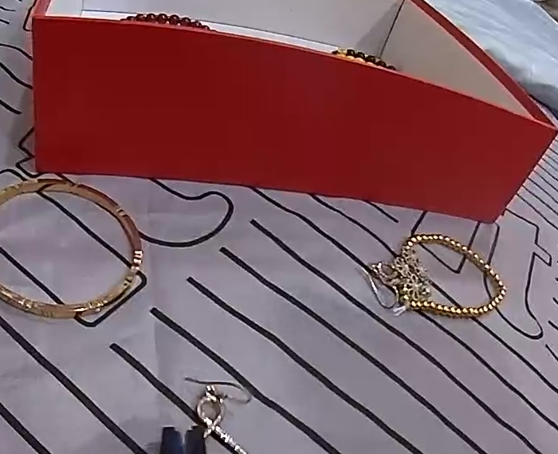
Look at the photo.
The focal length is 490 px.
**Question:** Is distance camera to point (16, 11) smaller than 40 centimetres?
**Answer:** Yep

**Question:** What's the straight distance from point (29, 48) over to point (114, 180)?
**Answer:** About 12.6 centimetres

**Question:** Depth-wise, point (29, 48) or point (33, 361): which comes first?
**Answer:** Point (33, 361)

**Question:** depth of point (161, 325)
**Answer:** About 14.5 centimetres

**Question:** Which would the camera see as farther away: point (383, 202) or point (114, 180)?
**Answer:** Point (383, 202)

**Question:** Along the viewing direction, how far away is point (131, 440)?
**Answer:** About 11.7 centimetres

